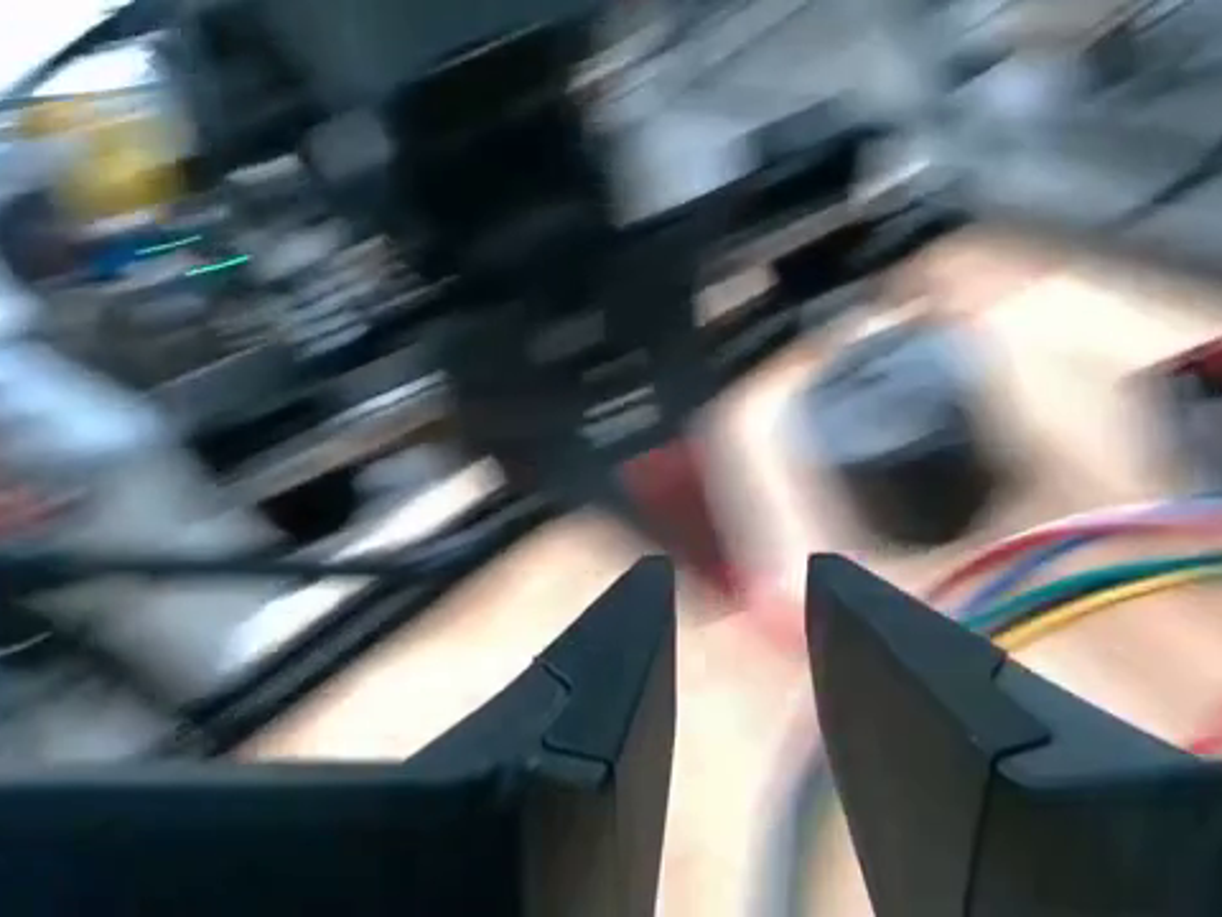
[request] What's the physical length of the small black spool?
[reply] It's about 12 centimetres long.
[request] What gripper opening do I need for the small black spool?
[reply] 8 centimetres, roughly.
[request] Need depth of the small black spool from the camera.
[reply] Maybe 41 centimetres.
